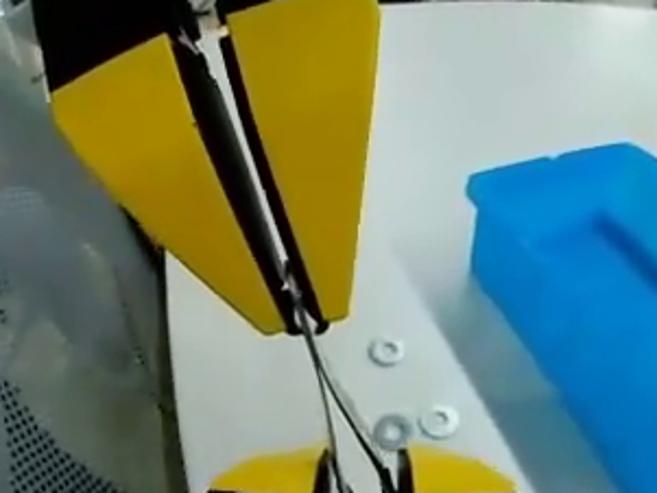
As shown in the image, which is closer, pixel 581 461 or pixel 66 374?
pixel 581 461

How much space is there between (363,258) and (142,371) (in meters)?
0.128

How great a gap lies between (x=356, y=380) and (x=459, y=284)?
0.075 meters

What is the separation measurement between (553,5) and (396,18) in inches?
14.57

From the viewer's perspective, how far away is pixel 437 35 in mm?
541

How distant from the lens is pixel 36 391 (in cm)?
14.8

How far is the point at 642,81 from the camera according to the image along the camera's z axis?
16.80 inches

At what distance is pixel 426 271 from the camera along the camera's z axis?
0.233 meters

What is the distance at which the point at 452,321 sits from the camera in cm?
20.7

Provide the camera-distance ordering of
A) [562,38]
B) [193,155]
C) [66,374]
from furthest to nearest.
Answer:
[562,38] → [66,374] → [193,155]

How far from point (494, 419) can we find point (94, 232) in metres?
0.213

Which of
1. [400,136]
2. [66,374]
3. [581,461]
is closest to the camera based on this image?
[581,461]

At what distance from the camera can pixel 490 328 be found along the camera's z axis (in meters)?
0.202

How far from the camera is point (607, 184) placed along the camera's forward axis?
22.5cm

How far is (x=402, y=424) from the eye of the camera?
0.560ft

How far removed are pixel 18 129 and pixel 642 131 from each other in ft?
1.531

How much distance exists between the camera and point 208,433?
17.3cm

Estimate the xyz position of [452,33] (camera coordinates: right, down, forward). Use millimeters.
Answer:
(162, -282, 549)

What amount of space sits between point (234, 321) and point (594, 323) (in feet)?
0.518

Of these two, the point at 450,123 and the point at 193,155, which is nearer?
the point at 193,155

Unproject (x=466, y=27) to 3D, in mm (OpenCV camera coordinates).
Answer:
(191, -309, 577)

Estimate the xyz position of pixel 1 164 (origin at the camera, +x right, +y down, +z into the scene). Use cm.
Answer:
(-15.8, -3.7, 17.9)

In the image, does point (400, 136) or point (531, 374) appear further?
point (400, 136)
